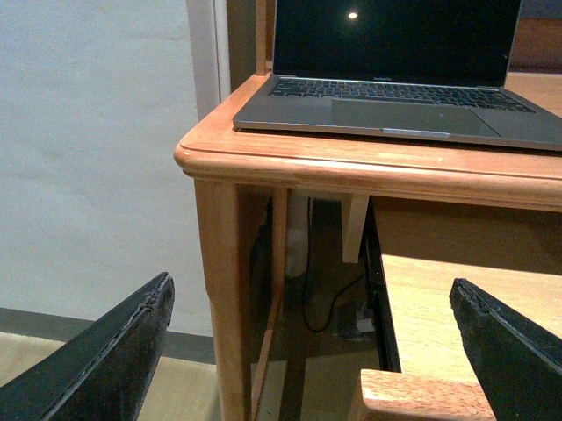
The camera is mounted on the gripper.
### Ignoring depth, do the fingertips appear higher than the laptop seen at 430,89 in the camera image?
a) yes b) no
b)

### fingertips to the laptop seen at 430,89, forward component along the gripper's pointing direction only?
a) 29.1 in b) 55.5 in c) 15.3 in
c)

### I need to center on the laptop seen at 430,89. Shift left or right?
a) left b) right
b)

